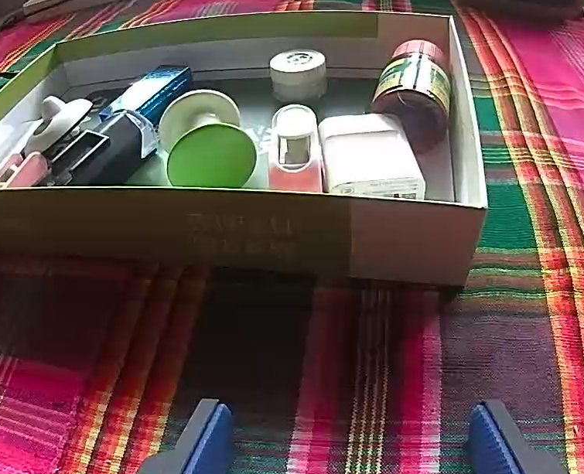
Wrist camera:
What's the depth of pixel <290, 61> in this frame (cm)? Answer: 22.2 centimetres
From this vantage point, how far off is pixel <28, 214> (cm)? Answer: 15.8 centimetres
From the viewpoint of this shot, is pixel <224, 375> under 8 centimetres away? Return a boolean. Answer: false
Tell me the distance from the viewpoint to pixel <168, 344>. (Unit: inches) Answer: 5.6 inches
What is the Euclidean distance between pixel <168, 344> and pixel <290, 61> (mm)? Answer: 147 millimetres
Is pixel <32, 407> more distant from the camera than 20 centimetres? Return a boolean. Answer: false
